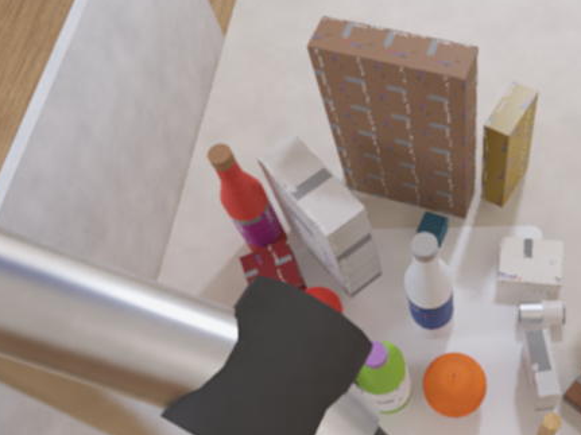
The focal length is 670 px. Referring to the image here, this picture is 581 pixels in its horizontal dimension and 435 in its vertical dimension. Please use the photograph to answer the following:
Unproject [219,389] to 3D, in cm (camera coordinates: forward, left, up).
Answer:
(42.4, 4.3, -10.7)

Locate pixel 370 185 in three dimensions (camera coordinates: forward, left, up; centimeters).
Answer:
(102.3, -12.3, 5.0)

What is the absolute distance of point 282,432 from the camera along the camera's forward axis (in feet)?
1.367

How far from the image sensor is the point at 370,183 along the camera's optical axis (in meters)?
1.019

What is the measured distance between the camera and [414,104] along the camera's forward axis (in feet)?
2.642

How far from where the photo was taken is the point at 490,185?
37.57 inches

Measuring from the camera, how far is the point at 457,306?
92.2 centimetres

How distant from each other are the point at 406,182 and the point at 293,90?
1.061ft

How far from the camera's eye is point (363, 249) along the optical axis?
0.886 metres

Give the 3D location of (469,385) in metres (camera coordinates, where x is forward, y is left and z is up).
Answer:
(0.791, -0.220, -0.208)

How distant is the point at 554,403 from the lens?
79.4cm

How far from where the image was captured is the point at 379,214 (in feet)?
3.373

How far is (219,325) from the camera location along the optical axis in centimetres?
44.8

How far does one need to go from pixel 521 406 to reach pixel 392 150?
0.386 meters
